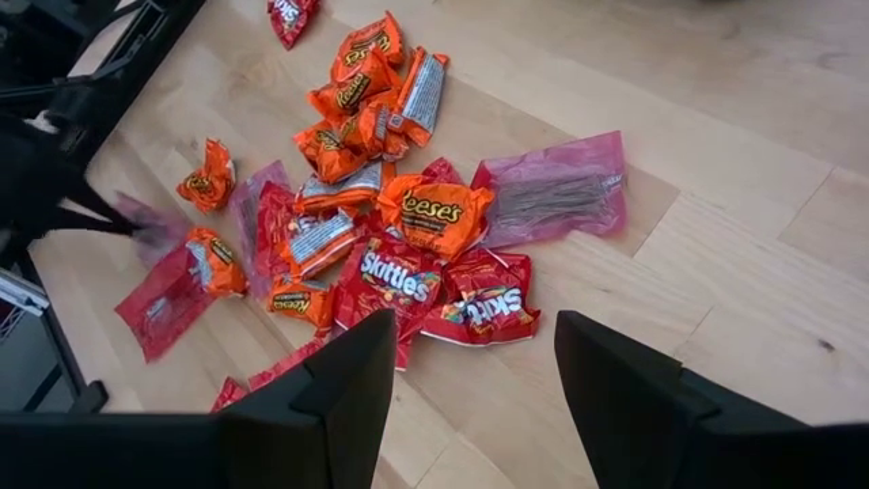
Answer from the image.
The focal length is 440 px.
Q1. Does moving the pinkish-mauve wrapper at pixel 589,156 to the image centre require decreasing its x-coordinate?
A1. yes

Q2. Which direction, right or left in the image, do you nudge the orange packet at pixel 204,189 to move it nearer the pinkish-mauve wrapper?
A2. right

Q3. Suppose a cable pulls the orange packet at pixel 204,189 and the pinkish-mauve wrapper toward the lens at the same speed. Does the orange packet at pixel 204,189 arrive first?
A3. no

Q4. Were the photo printed and hung upside down on a wall, which of the pinkish-mauve wrapper or the red packet at pixel 160,307 would be seen nearer the ceiling?
A4. the red packet

Q5. Suppose someone pokes the orange packet at pixel 204,189 so it slides left in the picture; does it go toward the centre or away from the centre of the frame?
A5. away from the centre

Q6. Would nudging the red packet at pixel 160,307 a little to the left in the camera's view make the gap between the red packet at pixel 160,307 and the gripper smaller or larger?
A6. larger

